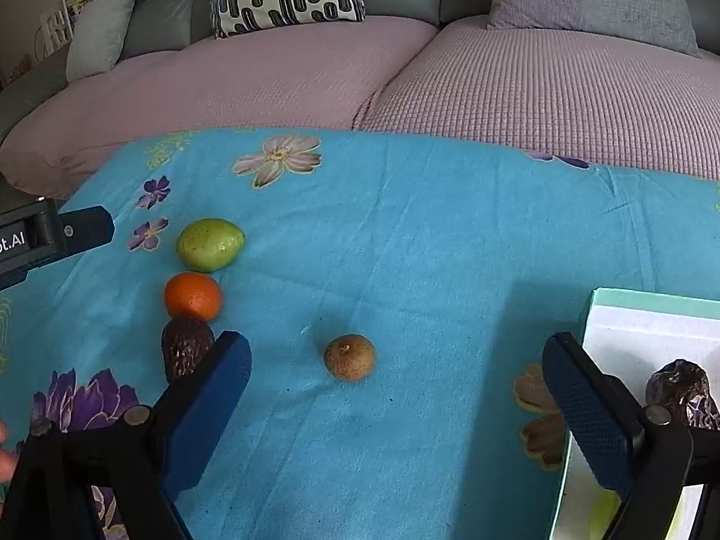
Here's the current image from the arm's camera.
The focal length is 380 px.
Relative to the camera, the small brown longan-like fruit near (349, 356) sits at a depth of 179 millimetres.
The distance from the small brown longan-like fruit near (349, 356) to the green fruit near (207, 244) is 135 millimetres.
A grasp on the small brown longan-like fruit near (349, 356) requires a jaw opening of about 26 millimetres.
